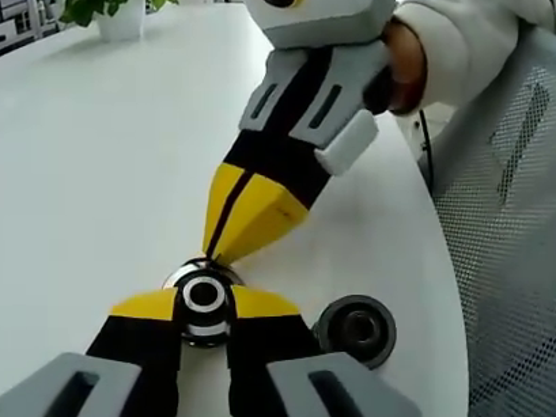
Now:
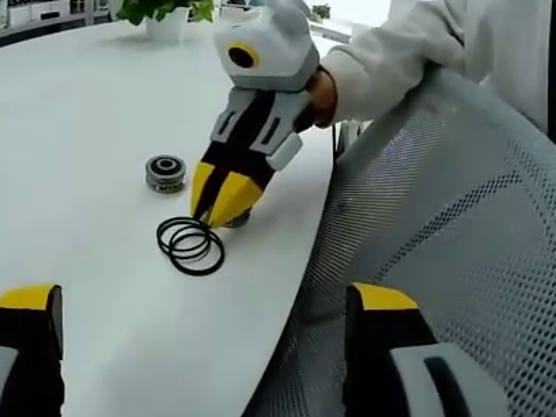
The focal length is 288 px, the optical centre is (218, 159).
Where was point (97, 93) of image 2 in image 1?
[45, 126]
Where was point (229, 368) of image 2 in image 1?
out of view
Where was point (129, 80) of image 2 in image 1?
[88, 97]
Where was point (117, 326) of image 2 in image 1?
out of view
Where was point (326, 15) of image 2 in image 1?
out of view
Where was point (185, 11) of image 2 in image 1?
out of view
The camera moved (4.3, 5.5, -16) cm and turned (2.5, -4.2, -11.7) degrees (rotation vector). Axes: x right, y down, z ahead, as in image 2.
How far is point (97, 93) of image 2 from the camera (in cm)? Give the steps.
Match in image 1: (45, 126)
Lens distortion: too large to triangulate
Estimated depth ≈ 49.9 cm
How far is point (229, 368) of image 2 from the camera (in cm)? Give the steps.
Match in image 1: out of view, so can't triangulate
Estimated depth ≈ 14.8 cm
